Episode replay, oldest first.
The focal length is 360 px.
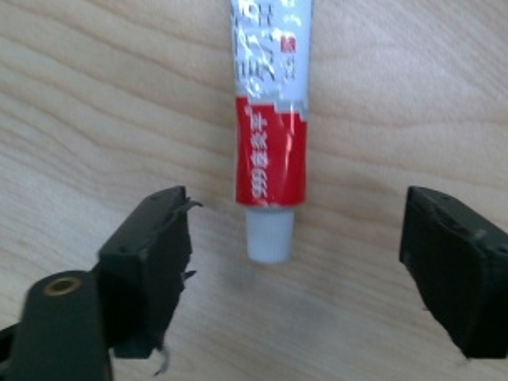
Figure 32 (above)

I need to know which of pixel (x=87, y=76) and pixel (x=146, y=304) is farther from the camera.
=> Pixel (x=87, y=76).
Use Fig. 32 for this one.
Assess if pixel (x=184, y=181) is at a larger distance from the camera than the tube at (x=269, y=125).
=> Yes.
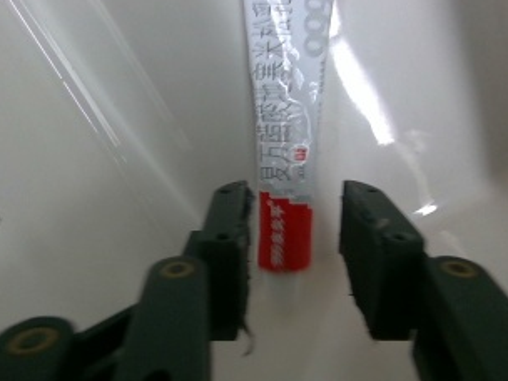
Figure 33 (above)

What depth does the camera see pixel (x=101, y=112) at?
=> Around 13.9 cm.
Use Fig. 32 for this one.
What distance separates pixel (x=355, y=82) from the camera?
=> It's about 11.2 cm away.
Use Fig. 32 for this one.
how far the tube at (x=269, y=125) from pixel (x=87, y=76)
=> Close to 6.0 cm.
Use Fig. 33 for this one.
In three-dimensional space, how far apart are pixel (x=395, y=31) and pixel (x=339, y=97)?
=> Roughly 3.0 cm.
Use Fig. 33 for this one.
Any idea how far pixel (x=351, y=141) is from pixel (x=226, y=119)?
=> Close to 5.0 cm.
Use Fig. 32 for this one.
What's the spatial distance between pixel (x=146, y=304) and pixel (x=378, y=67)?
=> Roughly 9.3 cm.
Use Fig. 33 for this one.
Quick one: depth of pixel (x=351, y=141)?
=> Depth: 14.2 cm.
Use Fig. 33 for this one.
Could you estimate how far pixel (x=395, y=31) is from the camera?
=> Close to 12.9 cm.
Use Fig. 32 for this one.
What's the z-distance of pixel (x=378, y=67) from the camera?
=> Looks like 11.0 cm.
